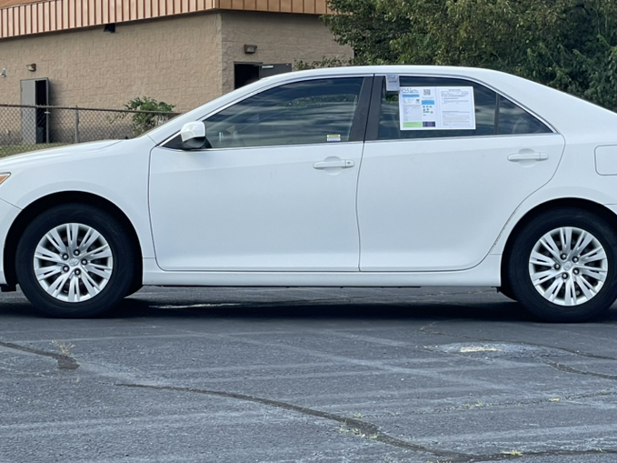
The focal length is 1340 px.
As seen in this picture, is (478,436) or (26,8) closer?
(478,436)

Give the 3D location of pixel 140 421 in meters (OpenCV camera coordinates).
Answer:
(-0.70, 0.79, 5.61)

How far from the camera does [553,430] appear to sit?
5.48 metres

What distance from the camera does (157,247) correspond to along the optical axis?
347 inches

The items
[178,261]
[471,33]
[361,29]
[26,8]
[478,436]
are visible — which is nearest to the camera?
[478,436]

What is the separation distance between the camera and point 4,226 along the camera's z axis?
29.1 feet

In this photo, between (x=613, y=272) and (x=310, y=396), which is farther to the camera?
(x=613, y=272)

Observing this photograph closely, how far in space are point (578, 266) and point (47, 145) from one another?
25.5 metres

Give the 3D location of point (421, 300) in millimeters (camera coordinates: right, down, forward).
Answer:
(872, 534, 10377)

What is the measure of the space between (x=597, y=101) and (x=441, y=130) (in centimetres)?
1451

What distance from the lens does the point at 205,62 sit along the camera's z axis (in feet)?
109

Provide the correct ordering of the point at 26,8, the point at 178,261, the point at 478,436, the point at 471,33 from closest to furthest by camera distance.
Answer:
the point at 478,436, the point at 178,261, the point at 471,33, the point at 26,8

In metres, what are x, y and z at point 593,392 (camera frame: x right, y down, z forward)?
(1.35, 0.76, 6.35)

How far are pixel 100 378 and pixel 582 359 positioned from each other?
264 centimetres

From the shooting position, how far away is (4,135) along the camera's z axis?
3830 centimetres

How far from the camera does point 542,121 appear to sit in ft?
29.4

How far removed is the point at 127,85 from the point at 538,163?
27.6 meters

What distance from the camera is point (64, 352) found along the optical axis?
292 inches

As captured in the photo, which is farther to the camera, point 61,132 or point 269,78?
point 61,132

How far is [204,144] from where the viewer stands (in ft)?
29.2

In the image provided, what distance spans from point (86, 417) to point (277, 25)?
94.8 ft

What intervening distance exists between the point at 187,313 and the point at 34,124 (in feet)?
95.7

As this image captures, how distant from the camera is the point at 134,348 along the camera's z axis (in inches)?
299
